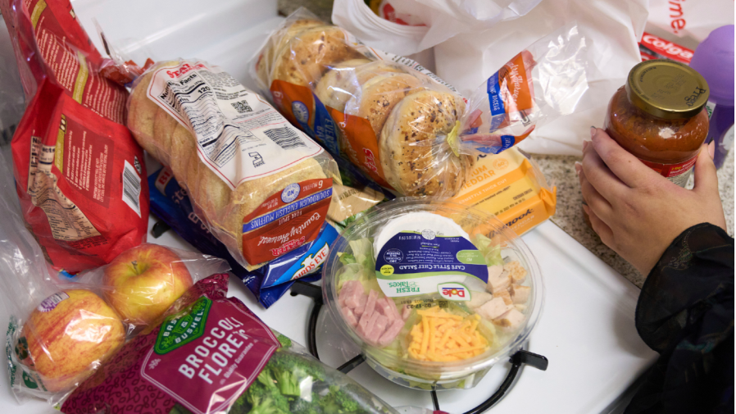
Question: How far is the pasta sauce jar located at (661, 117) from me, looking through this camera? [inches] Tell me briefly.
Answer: Close to 17.3 inches.

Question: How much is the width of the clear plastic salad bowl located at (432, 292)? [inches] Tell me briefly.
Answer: Close to 7.0 inches.

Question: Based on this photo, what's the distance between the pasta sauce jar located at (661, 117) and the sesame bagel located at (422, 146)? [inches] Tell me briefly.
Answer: Somewhere around 7.6 inches.

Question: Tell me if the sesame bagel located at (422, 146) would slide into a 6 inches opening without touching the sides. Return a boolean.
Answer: True

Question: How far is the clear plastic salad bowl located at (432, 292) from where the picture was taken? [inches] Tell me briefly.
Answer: 18.1 inches or so.

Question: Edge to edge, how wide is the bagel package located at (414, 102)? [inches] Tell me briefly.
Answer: Just about 4.9 inches.

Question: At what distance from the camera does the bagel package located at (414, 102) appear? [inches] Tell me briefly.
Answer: 20.1 inches, roughly.

